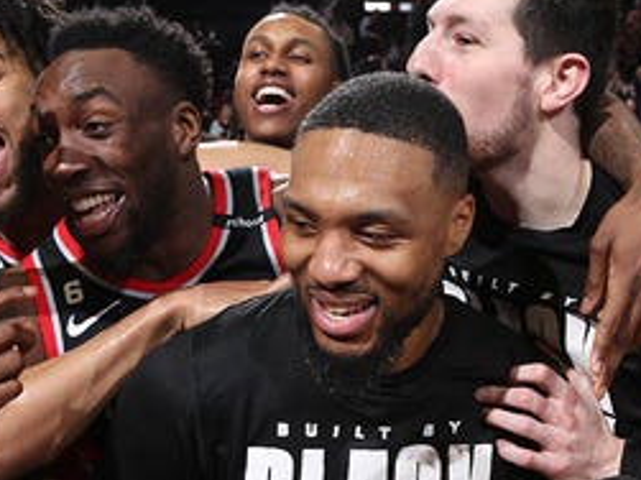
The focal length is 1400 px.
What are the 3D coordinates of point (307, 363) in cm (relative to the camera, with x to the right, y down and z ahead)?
(-2, 18, 205)

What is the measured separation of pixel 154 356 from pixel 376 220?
397mm

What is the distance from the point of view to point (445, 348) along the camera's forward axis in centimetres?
211

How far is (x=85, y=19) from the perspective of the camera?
2618mm

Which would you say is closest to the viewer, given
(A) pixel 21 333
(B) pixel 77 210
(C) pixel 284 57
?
(A) pixel 21 333

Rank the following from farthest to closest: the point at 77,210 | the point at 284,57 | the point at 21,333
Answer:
the point at 284,57 → the point at 77,210 → the point at 21,333

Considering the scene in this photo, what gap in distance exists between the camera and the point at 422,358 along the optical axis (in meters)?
2.09

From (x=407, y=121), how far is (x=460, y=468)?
1.71 feet

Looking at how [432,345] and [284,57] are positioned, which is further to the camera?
[284,57]

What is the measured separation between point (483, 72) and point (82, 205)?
0.77 metres

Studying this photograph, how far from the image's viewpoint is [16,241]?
263cm

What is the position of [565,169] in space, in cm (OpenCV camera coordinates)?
(47, -14, 269)

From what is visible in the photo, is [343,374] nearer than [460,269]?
Yes

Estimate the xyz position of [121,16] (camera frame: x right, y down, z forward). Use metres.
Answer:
(-0.37, -0.42, 2.66)

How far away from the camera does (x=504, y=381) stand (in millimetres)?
2126

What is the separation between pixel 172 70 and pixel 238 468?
2.89ft

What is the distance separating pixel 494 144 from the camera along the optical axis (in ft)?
8.52

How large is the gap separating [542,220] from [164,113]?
2.42 ft

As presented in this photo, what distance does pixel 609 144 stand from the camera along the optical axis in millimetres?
2770

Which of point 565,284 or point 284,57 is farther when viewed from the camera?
point 284,57

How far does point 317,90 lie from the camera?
3.76 meters

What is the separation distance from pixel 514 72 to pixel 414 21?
205cm

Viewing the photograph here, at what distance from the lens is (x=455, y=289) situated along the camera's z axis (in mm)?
2466
